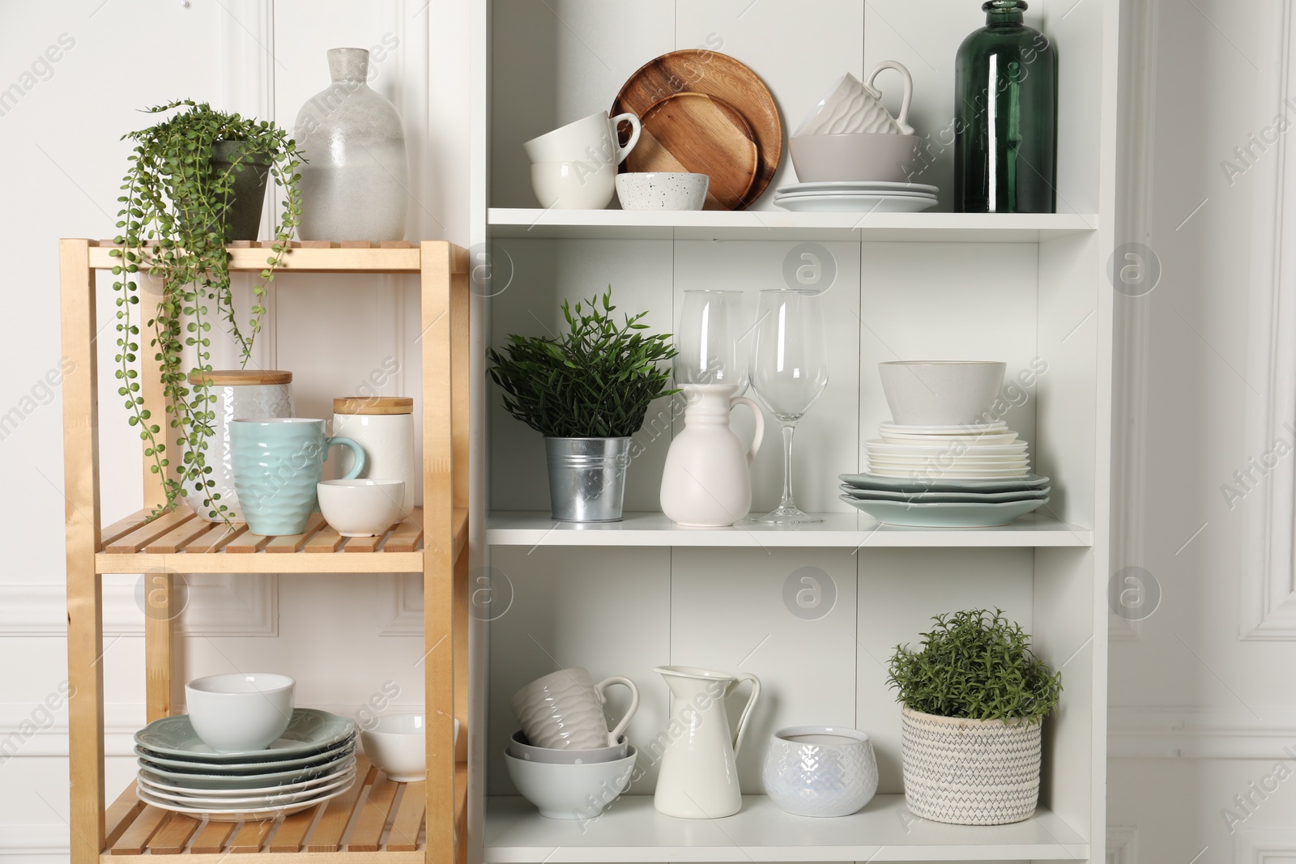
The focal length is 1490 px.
The width across the wine glass @ 788,375 works out to 0.08 m.
Between the white plate @ 252,799 and the round wooden plate @ 717,87, the object deeper in the scene is the round wooden plate.
The estimated width of the round wooden plate @ 717,87 is 0.17 m.
The white ceramic canister @ 239,407 is approximately 0.10 m in width.
The span of the wine glass @ 788,375 along its longest direction is 0.23 m.
To fit around the gray ceramic vase @ 351,157, the fingers should spread 0.11 m.
